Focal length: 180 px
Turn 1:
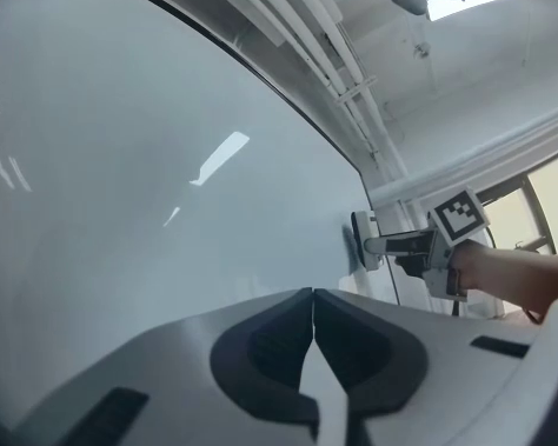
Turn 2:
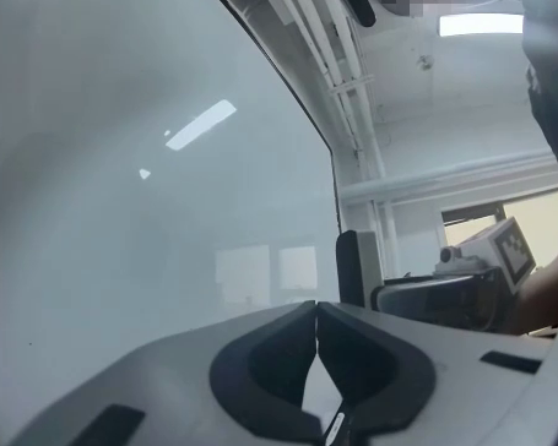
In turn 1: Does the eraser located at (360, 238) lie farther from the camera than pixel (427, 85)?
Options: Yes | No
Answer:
No
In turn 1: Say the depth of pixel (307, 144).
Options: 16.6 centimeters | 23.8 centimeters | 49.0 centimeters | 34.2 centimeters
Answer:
34.2 centimeters
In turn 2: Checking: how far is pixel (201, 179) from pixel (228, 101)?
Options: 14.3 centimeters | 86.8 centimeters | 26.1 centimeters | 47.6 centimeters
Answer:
14.3 centimeters
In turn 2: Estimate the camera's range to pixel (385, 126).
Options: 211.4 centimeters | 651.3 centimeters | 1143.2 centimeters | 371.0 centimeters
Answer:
211.4 centimeters
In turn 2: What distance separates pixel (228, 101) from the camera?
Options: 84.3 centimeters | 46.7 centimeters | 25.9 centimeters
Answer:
25.9 centimeters
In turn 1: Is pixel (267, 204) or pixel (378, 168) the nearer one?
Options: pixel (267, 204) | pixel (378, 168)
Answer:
pixel (267, 204)
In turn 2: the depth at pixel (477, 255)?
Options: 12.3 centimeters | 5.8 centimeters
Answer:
12.3 centimeters
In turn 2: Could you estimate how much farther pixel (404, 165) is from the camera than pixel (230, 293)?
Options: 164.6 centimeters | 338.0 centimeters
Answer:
164.6 centimeters
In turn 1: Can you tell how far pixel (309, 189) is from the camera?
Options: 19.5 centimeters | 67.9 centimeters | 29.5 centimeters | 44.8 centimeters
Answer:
29.5 centimeters
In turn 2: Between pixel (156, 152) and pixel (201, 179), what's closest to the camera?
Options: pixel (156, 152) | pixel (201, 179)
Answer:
pixel (156, 152)
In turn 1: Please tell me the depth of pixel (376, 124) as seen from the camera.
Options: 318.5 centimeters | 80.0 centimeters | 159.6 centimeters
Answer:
159.6 centimeters
